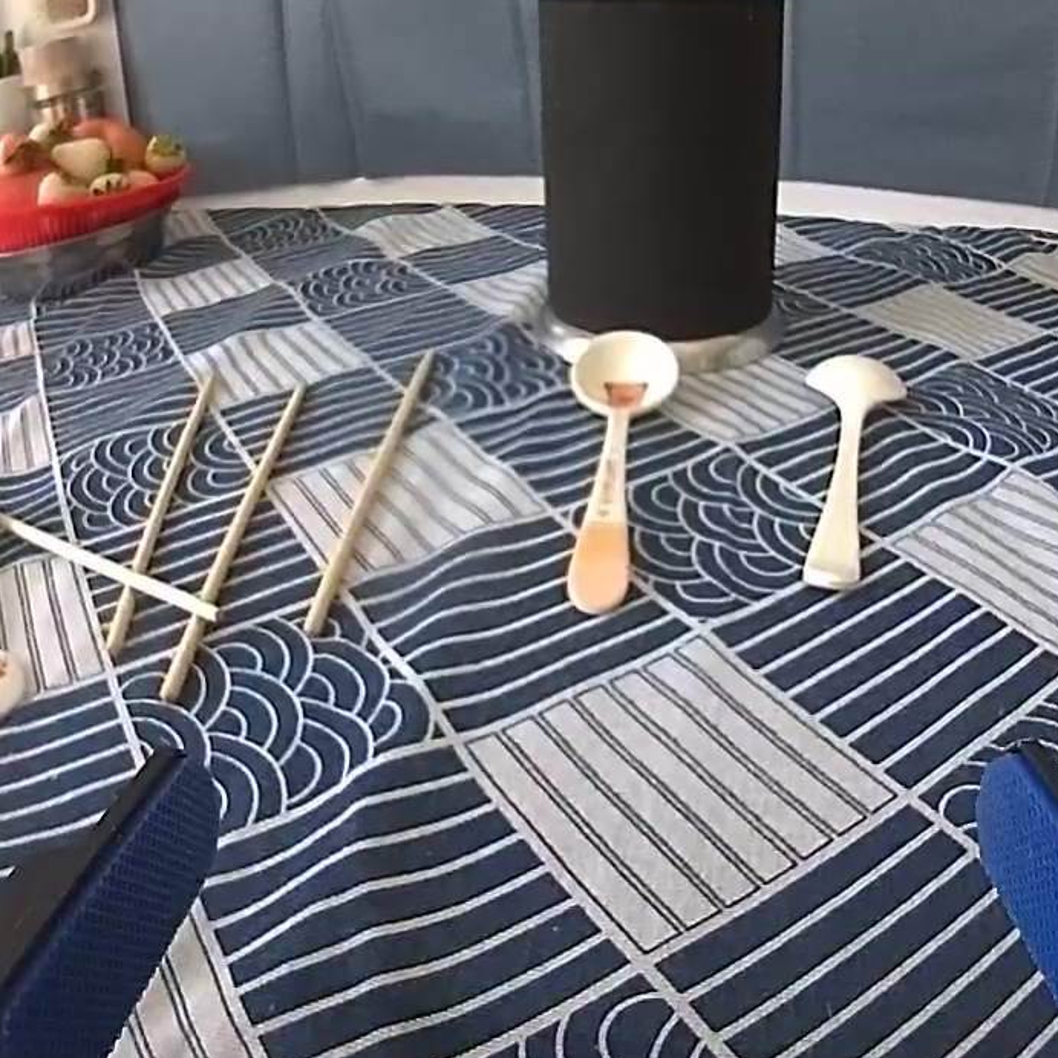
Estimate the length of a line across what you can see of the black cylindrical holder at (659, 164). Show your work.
Actual size ≈ 9.9 cm
Edge pixels: (544, 177), (778, 180)
Apparent size = √((778 - 544)² + (180 - 177)²) = 234 px
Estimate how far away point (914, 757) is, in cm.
20.8
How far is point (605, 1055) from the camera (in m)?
0.15
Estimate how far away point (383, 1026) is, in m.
0.15
